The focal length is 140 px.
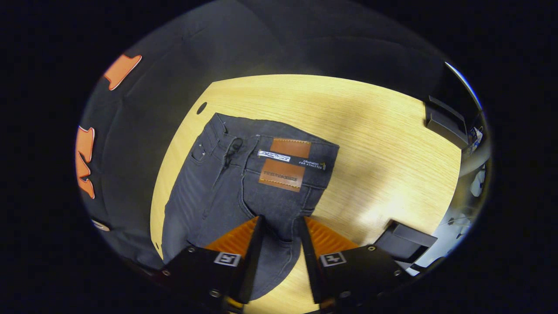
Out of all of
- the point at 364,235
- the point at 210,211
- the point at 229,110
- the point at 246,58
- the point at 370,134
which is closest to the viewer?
the point at 364,235

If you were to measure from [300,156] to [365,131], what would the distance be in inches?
3.31

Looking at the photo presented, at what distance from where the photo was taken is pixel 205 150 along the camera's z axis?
0.268 metres

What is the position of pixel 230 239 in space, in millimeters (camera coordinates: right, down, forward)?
(-39, 71, 89)

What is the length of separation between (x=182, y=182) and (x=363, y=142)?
0.387 meters

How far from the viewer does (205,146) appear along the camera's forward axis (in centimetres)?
27.4

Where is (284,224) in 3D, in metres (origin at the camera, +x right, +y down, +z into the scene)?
(0.006, 0.081, 0.141)

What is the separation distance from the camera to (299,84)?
0.201 meters

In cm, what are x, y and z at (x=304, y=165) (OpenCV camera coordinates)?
(2.7, 0.6, 15.3)

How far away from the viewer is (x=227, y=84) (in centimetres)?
36.5

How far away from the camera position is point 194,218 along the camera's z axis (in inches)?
8.88

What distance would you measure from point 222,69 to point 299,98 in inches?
20.48

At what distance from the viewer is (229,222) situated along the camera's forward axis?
0.173 meters

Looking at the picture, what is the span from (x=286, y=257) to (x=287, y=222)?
0.175 feet

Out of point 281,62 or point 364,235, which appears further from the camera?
point 281,62

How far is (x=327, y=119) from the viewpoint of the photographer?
160mm

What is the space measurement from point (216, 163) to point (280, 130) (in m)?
0.137

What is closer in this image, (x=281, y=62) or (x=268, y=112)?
(x=268, y=112)

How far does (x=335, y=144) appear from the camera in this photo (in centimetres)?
14.6

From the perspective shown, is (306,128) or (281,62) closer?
(306,128)

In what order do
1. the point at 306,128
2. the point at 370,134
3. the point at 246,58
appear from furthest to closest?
the point at 246,58, the point at 306,128, the point at 370,134

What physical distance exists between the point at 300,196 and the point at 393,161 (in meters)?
0.112

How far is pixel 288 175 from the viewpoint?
15.6 cm
